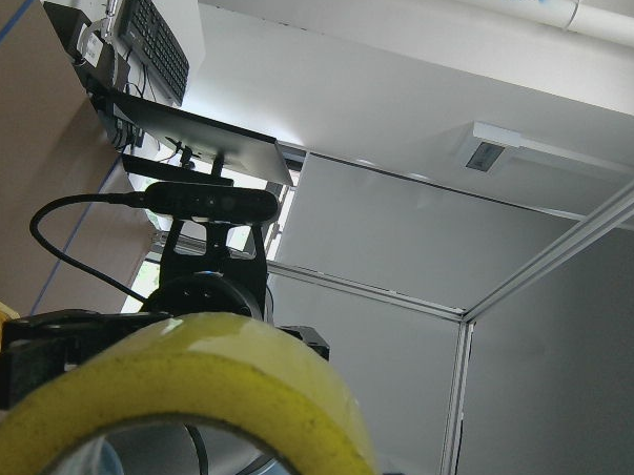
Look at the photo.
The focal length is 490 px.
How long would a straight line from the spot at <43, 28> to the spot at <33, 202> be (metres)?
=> 0.271 metres
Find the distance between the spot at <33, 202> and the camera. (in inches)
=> Depth: 31.5 inches.
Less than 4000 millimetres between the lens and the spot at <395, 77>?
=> Yes
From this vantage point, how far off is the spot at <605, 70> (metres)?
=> Approximately 2.222 metres.
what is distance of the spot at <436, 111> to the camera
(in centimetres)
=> It's about 247.8 centimetres away.
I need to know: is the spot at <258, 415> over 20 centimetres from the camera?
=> No
